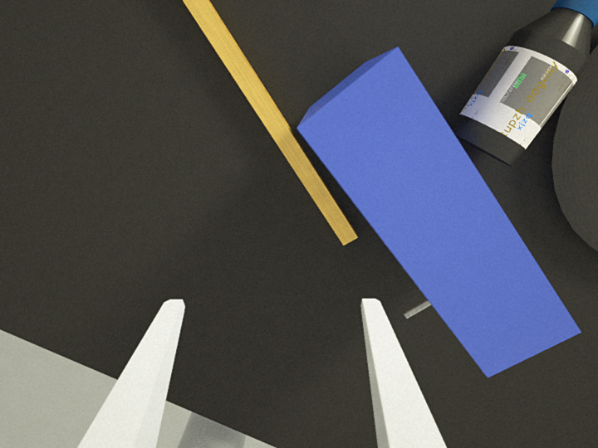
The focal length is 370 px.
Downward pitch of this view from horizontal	69 degrees
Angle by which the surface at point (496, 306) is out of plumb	90 degrees
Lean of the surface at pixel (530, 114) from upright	81 degrees
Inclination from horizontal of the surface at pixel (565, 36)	35 degrees
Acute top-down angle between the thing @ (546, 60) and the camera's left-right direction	62 degrees
